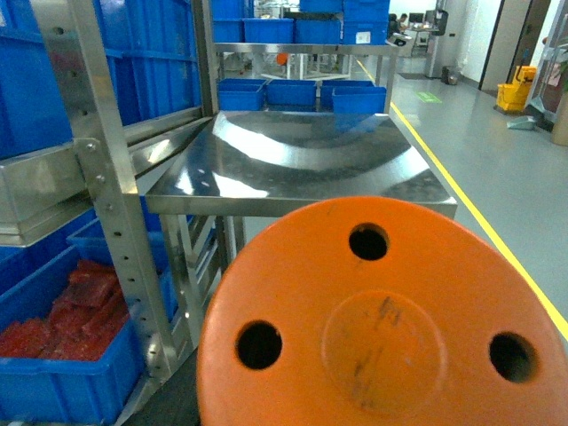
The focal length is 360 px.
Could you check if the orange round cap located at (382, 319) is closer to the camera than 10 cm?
Yes.
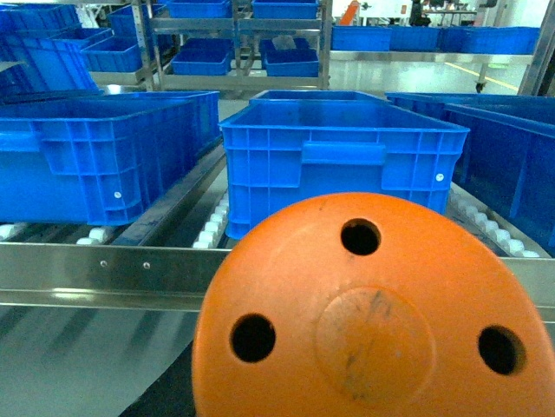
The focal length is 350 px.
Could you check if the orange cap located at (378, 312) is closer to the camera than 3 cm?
No.
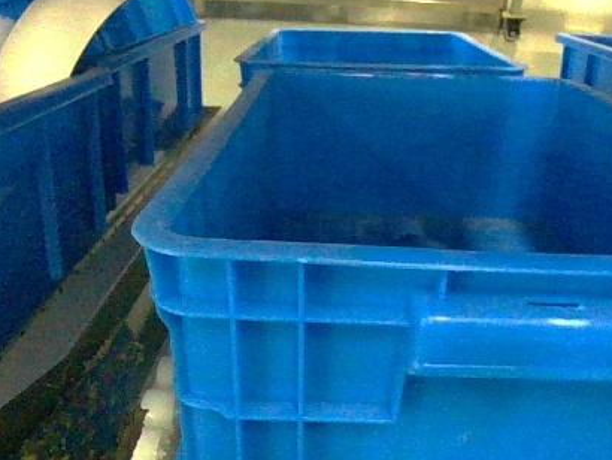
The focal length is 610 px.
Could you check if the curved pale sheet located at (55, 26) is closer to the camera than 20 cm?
No.
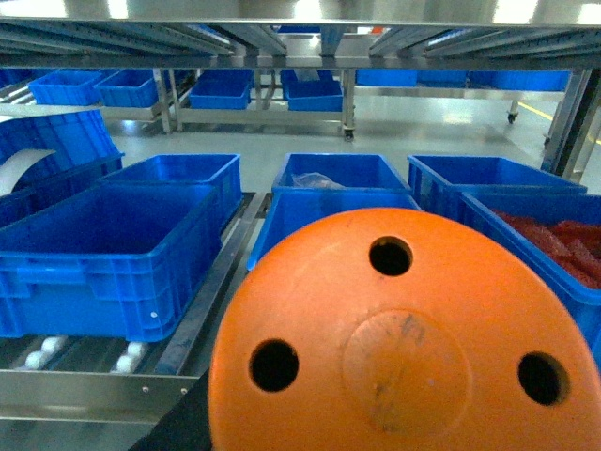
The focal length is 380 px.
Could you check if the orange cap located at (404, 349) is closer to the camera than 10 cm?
Yes.
